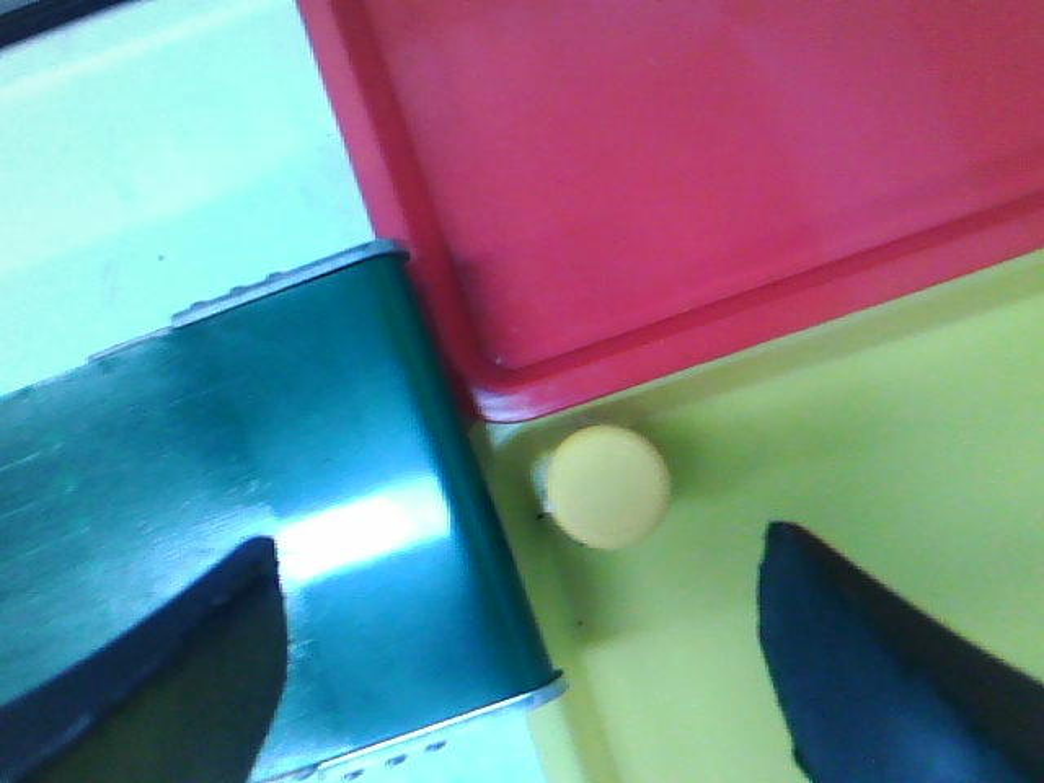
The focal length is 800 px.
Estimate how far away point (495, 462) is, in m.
0.293
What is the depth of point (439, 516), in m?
0.255
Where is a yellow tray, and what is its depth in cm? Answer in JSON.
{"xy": [867, 441], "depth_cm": 31.0}
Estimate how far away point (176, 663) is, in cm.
8.1
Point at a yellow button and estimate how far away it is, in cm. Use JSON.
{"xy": [602, 486], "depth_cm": 24.2}
